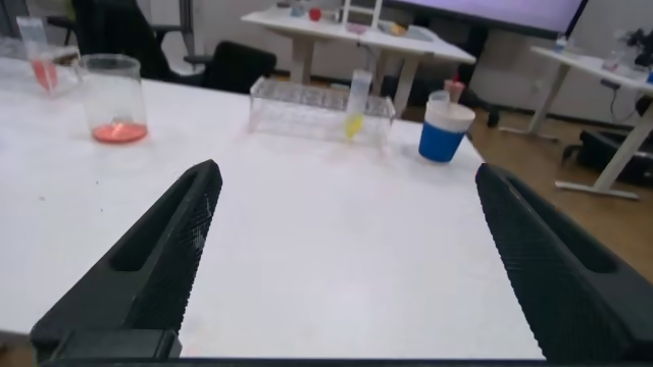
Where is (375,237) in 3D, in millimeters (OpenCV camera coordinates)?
(61, 58, 386)

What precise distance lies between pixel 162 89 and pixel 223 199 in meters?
0.397

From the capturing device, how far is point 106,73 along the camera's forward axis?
1.366ft

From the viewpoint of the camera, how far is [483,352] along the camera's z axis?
0.281 m

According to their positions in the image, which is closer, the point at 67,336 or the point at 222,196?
the point at 67,336

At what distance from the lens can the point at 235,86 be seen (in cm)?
117.2

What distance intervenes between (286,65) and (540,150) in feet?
7.853

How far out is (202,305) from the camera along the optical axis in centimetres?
28.0

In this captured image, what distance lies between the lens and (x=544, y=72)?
3182 millimetres

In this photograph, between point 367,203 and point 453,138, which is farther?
point 453,138

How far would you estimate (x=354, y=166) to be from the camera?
51.8cm

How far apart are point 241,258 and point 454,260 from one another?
233 millimetres

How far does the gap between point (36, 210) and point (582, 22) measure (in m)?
3.794

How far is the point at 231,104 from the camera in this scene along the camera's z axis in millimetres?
648

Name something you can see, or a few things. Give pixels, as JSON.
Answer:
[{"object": "beaker", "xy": [115, 97]}]

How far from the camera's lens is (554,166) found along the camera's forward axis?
2.415 m

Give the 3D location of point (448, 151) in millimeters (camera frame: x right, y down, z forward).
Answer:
(205, -59, 545)
